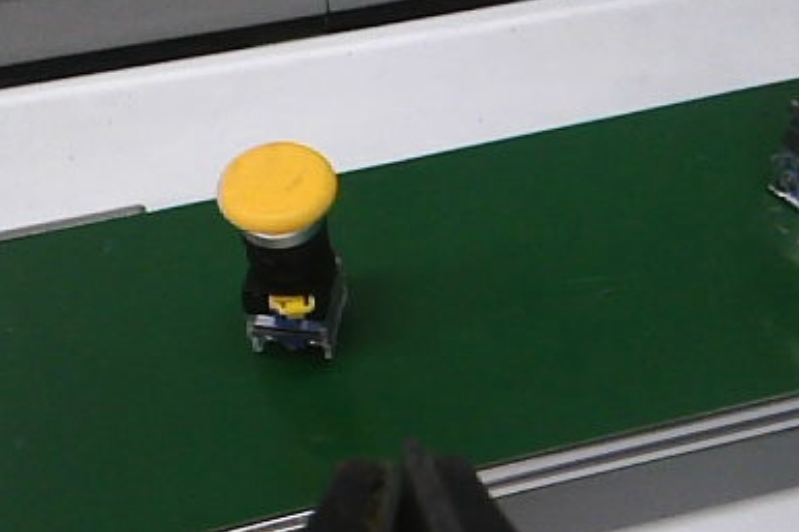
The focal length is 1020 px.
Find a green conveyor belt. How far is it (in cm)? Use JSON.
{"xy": [597, 278], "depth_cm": 38.5}
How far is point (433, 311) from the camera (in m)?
0.379
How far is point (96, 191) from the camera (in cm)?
52.2
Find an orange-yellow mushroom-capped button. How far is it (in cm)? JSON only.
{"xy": [280, 185], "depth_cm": 30.6}
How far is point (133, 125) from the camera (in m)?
0.552
